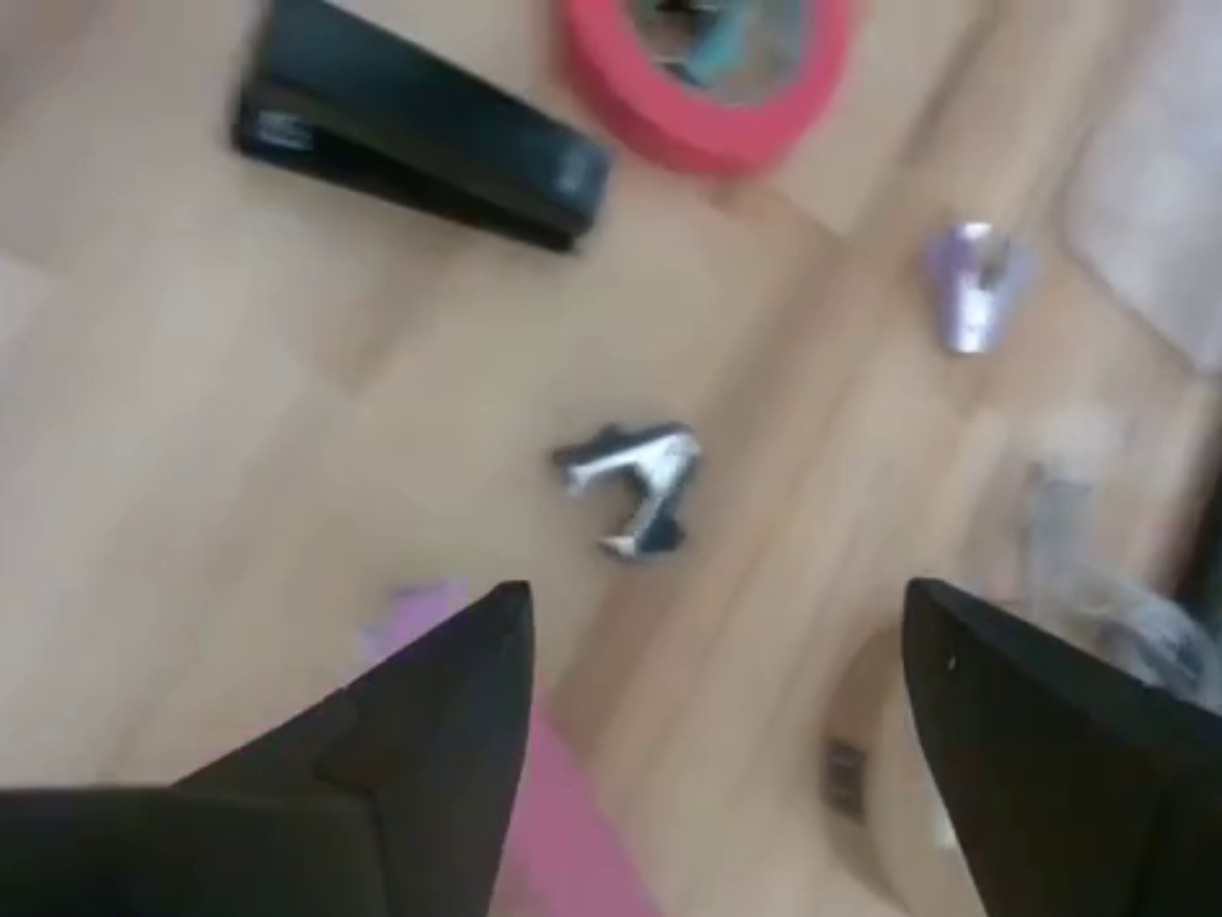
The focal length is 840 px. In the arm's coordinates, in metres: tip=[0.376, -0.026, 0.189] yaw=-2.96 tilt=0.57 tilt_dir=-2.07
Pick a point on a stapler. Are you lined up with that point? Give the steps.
Stapler: pixel (363, 115)
Where the gripper would land: (465, 559)
Gap right in the picture ~ -0.040 m
Gap up in the picture ~ 0.130 m
Picture right, in the arm's axes = (cos(yaw), sin(yaw)) = (cos(-2.96), sin(-2.96)) = (-0.984, -0.181)
Picture up, in the arm's axes = (-sin(yaw), cos(yaw)) = (0.181, -0.984)
Move = gap right * picture right + gap up * picture up = -0.040 * (-0.984, -0.181) + 0.130 * (0.181, -0.984) = (0.063, -0.121) m
Goal = tip + move = (0.376, -0.026) + (0.063, -0.121) = (0.439, -0.147) m
Length of the move = sqrt(0.063**2 + (-0.121)**2) = 0.136 m
Lined up (within 0.02 m)? 0.136 >= 0.02, so no
